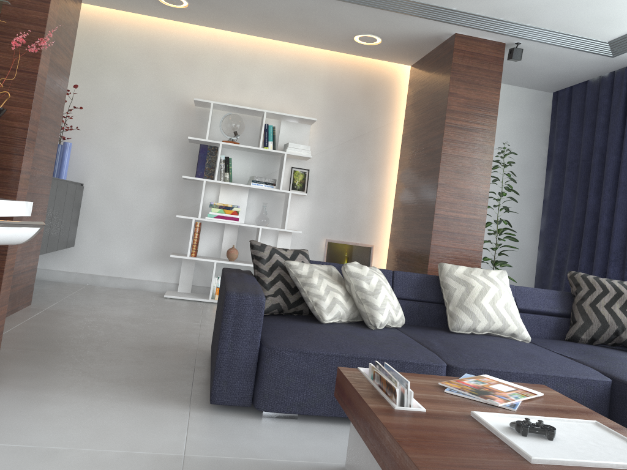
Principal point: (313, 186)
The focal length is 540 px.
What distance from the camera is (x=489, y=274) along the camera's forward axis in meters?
3.28

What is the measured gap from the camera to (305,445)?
202 cm

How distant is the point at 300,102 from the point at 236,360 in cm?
354

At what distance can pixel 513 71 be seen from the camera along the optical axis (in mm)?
5271

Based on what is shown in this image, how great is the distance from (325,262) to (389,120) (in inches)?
106

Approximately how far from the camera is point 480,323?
120 inches

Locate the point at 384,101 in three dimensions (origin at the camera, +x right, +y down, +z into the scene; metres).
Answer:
(0.73, -0.87, 5.57)

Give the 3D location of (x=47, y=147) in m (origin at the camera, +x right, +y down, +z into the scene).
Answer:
(-1.80, -0.27, 3.67)

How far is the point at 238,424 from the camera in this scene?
2.14m

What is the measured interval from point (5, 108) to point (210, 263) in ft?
10.5

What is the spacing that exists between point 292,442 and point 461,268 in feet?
5.47

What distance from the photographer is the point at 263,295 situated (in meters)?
2.32

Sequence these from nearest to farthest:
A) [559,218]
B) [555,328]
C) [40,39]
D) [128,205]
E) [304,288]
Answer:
1. [40,39]
2. [304,288]
3. [555,328]
4. [128,205]
5. [559,218]

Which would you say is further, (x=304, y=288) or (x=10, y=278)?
(x=304, y=288)

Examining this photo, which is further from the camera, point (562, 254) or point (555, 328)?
point (562, 254)

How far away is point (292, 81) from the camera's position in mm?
5410

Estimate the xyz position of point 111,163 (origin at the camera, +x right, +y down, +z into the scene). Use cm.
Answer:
(-189, -22, 506)

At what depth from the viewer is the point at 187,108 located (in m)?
5.21

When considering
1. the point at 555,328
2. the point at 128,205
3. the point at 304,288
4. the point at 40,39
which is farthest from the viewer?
the point at 128,205

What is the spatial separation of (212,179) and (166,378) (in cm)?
261

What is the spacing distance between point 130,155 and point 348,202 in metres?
2.16

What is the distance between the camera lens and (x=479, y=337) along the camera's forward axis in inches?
117

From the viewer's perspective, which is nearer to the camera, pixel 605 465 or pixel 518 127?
pixel 605 465
